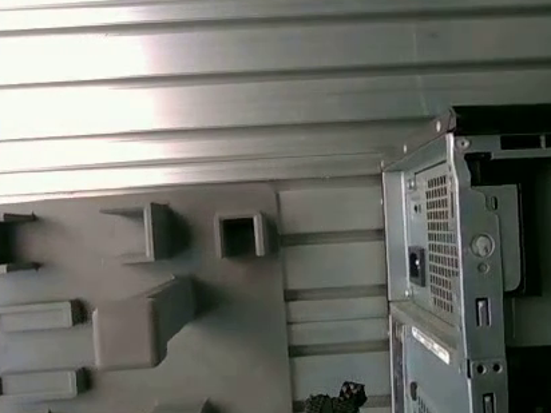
**Distance of the grey fixture at (215, 300) relative to the spot at (79, 30)? Use cm.**
As the crow flies, the spot at (79, 30) to the grey fixture at (215, 300) is 21.9 centimetres.

**For the spot at (442, 120) and the grey fixture at (215, 300), which is farther from the camera?**
As for the spot at (442, 120) and the grey fixture at (215, 300), the farther away is the grey fixture at (215, 300).

**Depth to the spot at (308, 8), please. Use cm.**
The depth of the spot at (308, 8) is 38.7 centimetres.

